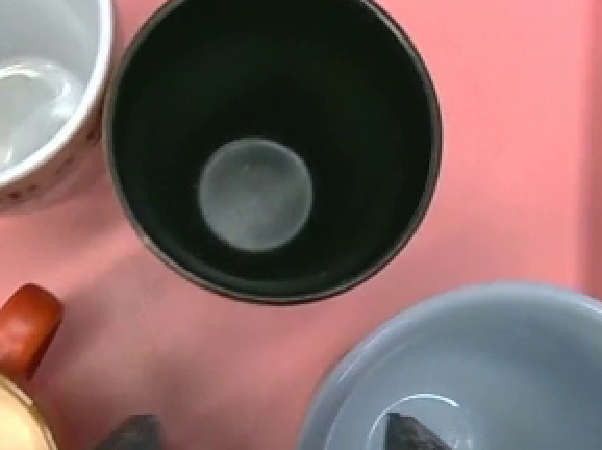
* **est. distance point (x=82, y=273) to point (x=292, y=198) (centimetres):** 6.6
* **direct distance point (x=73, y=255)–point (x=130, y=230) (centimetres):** 1.8
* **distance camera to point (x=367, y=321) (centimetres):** 24.8
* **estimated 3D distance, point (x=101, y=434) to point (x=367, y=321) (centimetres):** 8.7
